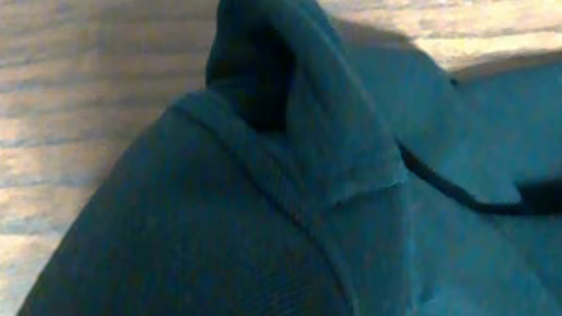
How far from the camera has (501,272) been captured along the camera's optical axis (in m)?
0.22

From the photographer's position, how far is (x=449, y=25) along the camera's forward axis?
25.5 cm

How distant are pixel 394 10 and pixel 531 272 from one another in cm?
11.9

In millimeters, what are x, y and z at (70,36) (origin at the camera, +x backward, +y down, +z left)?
(-237, -46, 79)

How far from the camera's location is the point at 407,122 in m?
0.24

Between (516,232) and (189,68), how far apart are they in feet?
0.47

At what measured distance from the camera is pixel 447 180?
0.23 metres

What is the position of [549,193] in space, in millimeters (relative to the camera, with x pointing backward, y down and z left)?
(-245, 15, -112)

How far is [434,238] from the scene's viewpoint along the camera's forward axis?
0.735 feet

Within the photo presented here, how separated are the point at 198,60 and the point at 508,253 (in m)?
0.14

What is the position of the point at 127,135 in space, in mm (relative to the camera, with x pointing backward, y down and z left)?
(-235, -8, 57)

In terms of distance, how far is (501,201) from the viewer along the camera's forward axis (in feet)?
0.78

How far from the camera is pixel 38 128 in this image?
0.761ft

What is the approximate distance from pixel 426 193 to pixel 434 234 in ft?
0.05

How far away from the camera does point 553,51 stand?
0.26 meters

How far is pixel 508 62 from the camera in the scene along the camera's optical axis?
0.841 ft
